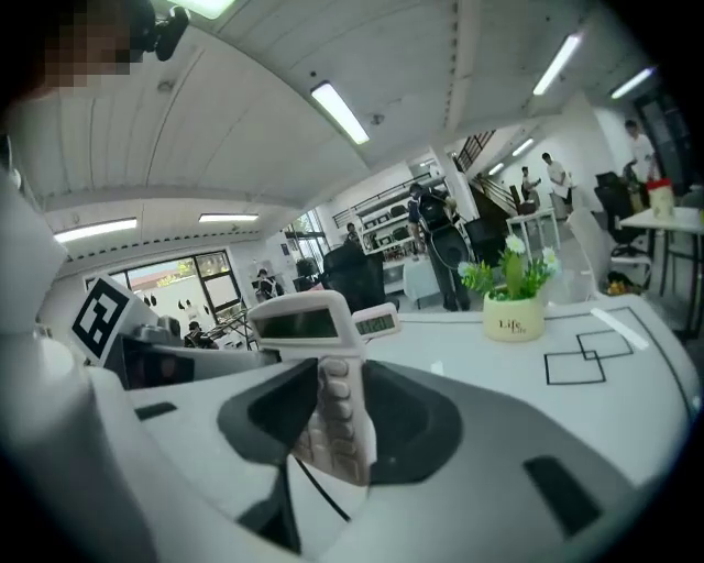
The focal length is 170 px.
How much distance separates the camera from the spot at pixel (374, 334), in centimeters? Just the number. 45.8
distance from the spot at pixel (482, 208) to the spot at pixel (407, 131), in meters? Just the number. 3.601
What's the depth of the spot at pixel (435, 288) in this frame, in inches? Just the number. 82.8
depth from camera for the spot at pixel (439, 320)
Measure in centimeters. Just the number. 40.6
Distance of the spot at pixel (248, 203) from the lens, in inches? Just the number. 110.3
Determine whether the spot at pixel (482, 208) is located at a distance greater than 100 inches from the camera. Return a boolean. true
